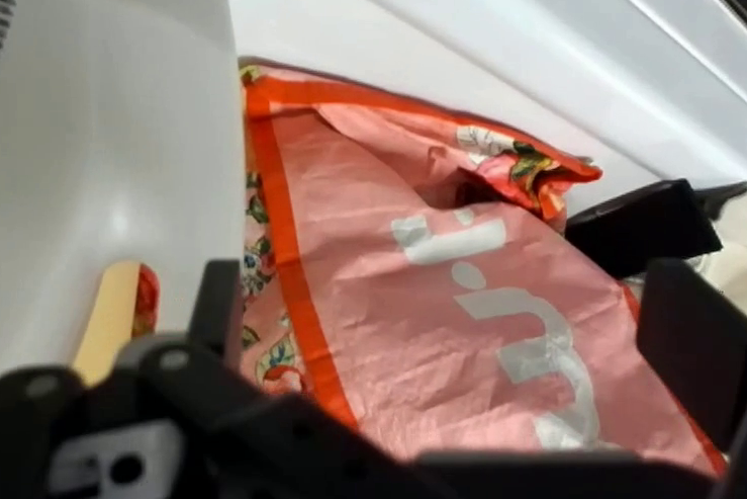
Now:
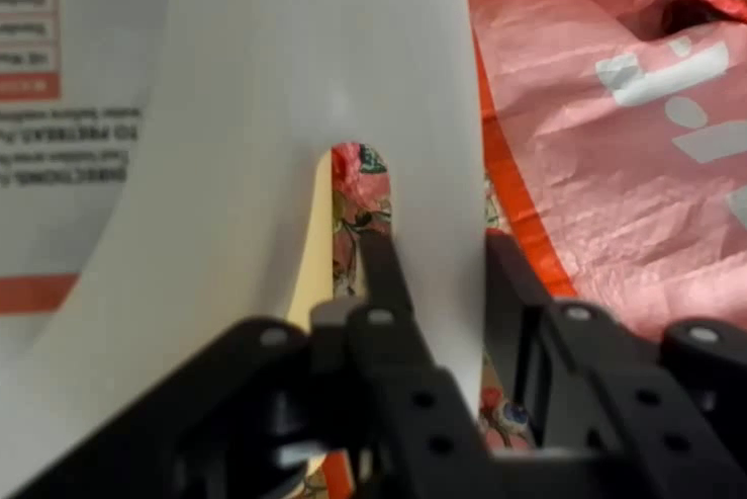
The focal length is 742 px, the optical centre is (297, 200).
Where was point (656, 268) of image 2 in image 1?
[434, 414]
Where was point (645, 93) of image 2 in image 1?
[433, 254]
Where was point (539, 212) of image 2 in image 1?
[331, 352]
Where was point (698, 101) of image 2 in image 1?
[480, 267]
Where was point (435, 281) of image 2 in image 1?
hidden
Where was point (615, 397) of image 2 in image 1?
on the gripper
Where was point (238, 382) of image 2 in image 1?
on the gripper
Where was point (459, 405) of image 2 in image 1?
on the gripper
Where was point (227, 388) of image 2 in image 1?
on the gripper
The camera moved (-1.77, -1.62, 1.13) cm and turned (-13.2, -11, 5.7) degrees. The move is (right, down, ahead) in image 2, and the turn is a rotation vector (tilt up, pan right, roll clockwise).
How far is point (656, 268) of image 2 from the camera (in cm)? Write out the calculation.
Match in image 1: (434, 414)
Lens distortion: small
With the camera's turn undone = (434, 414) rotated by (13.2, 11, -5.7) degrees = (594, 222)
Shift in x = 594 - 656 = -62 px
Pixels from centre = 594 - 297 = 297 px
Depth = (focal length × move right - pixels from centre × move ahead) / shift = (742 × (-1.77) - 297 × 1.13) / (-62) = (-1313.34 - 335.61) / (-62) = -1648.95 / (-62) = 26.6 cm
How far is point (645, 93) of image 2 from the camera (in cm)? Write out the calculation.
Match in image 1: (433, 254)
Lens distortion: small
With the camera's turn undone = (433, 254) rotated by (13.2, 11, -5.7) degrees = (587, 58)
Shift in x = 587 - 645 = -58 px
Pixels from centre = 587 - 297 = 290 px
Depth = (focal length × move right - pixels from centre × move ahead) / shift = (742 × (-1.77) - 290 × 1.13) / (-58) = (-1313.34 - 327.7) / (-58) = -1641.04 / (-58) = 28.3 cm
